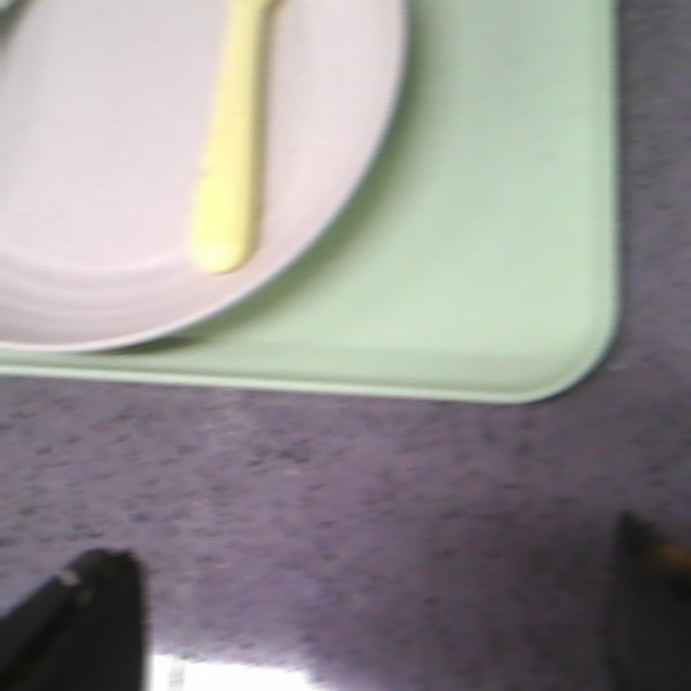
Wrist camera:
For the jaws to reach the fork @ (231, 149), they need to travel 0.05 meters left, 0.04 meters up and 0.21 meters forward.
